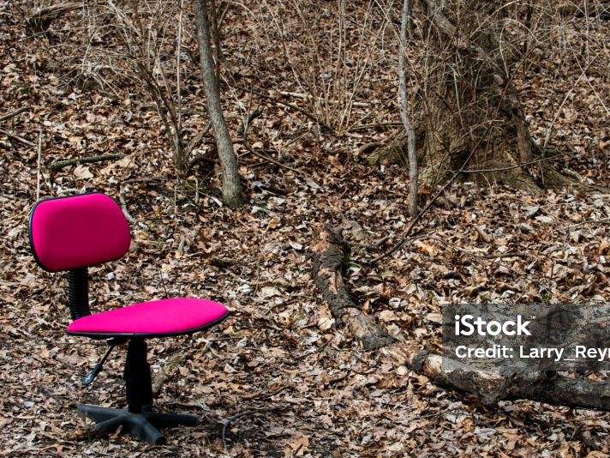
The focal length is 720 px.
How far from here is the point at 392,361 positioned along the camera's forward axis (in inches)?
196

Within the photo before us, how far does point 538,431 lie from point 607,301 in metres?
1.91

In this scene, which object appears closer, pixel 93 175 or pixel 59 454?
pixel 59 454

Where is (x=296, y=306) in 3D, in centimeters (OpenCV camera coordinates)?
(-6, 62, 574)

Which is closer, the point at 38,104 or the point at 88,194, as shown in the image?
the point at 88,194

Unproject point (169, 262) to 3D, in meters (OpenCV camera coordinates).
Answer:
(-1.15, 0.28, 6.24)

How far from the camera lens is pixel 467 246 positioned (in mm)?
6560

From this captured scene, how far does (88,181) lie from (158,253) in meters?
1.24

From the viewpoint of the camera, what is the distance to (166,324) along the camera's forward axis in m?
3.56

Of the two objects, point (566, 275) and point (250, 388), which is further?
point (566, 275)

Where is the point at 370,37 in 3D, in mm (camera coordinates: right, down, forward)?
(807, -2350, 8835)

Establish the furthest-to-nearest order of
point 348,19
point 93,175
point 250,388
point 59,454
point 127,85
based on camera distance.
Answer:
point 348,19 > point 127,85 > point 93,175 > point 250,388 > point 59,454

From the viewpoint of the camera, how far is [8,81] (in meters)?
8.19

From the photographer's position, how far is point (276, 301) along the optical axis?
580 centimetres

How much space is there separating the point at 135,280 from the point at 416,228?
2655 mm

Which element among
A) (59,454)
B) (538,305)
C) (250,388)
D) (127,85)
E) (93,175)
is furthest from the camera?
(127,85)

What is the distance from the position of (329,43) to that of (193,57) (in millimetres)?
1805

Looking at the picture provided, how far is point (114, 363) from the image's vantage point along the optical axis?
491cm

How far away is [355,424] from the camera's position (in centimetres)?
433

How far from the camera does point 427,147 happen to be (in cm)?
784

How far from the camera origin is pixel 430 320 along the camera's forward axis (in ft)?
18.3

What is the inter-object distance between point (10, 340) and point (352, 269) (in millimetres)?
2687

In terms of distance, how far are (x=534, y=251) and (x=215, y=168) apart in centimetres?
327
